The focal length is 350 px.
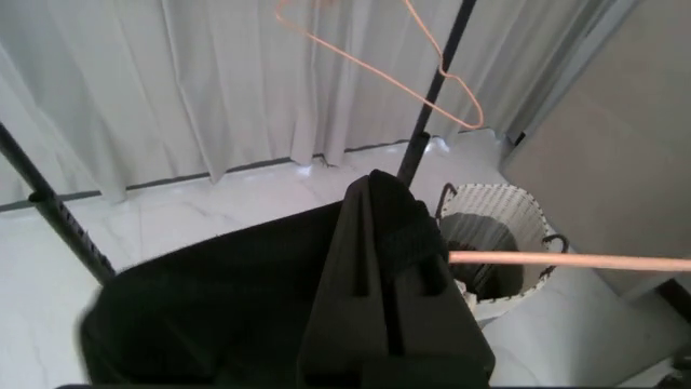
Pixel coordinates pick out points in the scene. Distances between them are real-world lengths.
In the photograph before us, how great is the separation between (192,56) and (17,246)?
91.5 centimetres

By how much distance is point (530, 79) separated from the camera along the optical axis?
1.81 metres

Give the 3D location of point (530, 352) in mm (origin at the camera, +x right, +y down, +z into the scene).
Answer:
(680, 565, 1268)

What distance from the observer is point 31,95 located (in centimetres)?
104.3

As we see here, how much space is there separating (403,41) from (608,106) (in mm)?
866

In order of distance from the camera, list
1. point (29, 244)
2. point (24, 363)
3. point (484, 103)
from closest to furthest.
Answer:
point (24, 363)
point (29, 244)
point (484, 103)

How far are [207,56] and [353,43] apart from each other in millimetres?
523

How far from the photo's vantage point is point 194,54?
1184 mm

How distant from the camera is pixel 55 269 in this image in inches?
47.61

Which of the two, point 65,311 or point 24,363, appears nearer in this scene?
point 24,363

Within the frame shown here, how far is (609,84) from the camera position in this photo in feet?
4.55

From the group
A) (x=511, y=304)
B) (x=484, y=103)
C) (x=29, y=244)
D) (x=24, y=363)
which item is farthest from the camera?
(x=484, y=103)

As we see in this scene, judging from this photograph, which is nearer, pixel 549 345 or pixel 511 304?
pixel 511 304

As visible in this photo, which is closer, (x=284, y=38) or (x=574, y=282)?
(x=284, y=38)

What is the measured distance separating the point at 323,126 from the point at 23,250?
1.22 metres

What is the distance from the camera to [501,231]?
1.25 m

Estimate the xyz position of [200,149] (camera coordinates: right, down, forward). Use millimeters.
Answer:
(-577, -191, 1418)

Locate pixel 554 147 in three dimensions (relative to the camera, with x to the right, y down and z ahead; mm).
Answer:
(980, -229, 1624)

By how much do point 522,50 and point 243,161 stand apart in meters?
1.42

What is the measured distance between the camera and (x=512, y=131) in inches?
80.46

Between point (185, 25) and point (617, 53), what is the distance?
62.05 inches

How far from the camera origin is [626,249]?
1437 mm

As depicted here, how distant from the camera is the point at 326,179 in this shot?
167.7 cm
